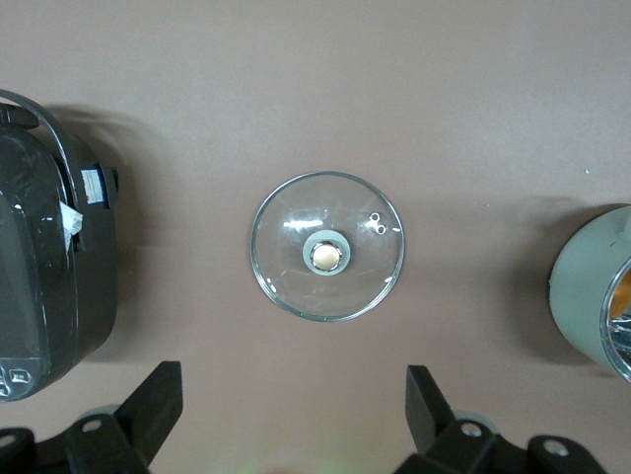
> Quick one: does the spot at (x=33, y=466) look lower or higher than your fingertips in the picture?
In the picture, the spot at (x=33, y=466) appears lower than the fingertips.
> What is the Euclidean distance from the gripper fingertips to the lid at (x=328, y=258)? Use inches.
From the fingertips, the distance to the lid at (x=328, y=258) comes to 14.9 in.
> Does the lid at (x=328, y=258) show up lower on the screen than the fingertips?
No.
